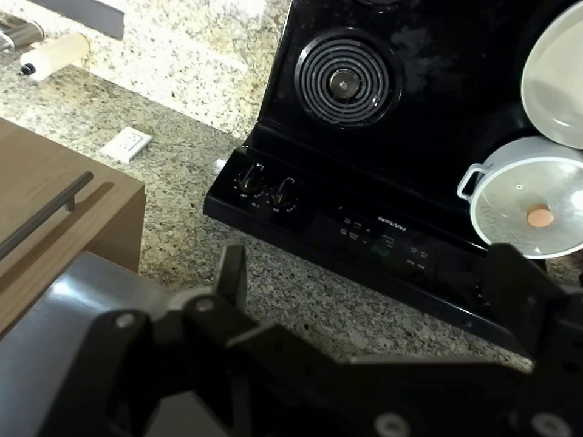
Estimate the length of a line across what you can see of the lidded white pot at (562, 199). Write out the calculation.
True span ≈ 25.1 cm
Opposite edges: (510, 142), (566, 254)
Apparent span = √((566 - 510)² + (254 - 142)²) = 125 px
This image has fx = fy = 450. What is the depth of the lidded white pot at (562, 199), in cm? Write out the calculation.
Distance = focal length · true span / apparent span = 450 · 25.1 / 125 = 90.4 cm
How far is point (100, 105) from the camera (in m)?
1.128
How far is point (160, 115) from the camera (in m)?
1.180
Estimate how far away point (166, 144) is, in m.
1.102
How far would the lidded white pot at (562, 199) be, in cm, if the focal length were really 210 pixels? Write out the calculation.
Distance = focal length · true span / apparent span = 210 · 25.1 / 125 = 42.2 cm
